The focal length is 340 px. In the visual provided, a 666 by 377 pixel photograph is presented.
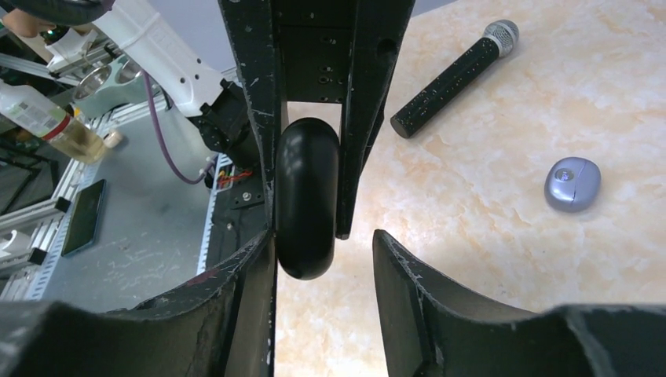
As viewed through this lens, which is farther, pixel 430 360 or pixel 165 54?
pixel 165 54

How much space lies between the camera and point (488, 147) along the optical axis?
0.444 m

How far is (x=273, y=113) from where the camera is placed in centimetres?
13.3

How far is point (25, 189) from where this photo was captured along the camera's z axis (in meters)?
2.435

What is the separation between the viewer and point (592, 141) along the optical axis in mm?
397

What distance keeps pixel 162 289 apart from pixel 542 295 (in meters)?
0.498

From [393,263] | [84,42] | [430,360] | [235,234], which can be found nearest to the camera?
[430,360]

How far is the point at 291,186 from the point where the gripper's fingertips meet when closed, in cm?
3.2

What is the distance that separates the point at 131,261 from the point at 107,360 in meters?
0.619

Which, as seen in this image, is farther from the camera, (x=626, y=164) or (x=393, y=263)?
(x=626, y=164)

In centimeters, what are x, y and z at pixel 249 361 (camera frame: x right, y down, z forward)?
(-2.4, 4.9, 9.7)

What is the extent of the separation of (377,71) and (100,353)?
118mm

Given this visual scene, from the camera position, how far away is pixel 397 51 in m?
0.127

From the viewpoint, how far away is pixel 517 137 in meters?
0.437

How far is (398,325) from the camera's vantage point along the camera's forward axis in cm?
9.5

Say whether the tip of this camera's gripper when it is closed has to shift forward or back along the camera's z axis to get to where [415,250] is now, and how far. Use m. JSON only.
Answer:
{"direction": "forward", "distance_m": 0.258}

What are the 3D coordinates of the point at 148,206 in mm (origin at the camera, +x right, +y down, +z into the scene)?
(-346, 28, 630)

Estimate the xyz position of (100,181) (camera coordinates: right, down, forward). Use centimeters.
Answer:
(-49.7, -2.0, 72.0)

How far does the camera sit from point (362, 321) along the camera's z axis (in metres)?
0.384

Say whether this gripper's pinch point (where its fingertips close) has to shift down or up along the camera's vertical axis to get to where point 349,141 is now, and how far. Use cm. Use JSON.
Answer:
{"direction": "up", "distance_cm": 4.0}

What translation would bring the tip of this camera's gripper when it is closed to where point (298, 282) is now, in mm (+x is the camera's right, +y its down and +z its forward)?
(-42, 98, 292)

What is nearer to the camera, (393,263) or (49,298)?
(393,263)

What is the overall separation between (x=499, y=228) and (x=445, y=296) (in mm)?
345

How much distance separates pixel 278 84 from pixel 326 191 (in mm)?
45

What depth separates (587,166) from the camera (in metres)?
0.357

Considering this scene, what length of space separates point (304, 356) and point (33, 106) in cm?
72.2

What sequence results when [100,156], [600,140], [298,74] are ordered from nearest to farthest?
[298,74]
[600,140]
[100,156]
